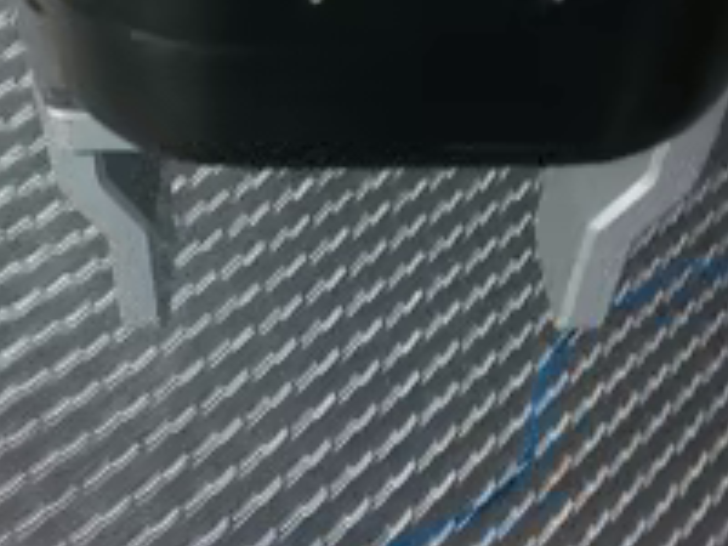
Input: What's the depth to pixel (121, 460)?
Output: Looks like 41.1 cm.
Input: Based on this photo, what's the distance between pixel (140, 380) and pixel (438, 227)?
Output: I get 17.3 cm.
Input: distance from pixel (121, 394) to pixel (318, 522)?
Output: Around 9.3 cm, point to point.
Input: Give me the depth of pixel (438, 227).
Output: 53.2 cm.
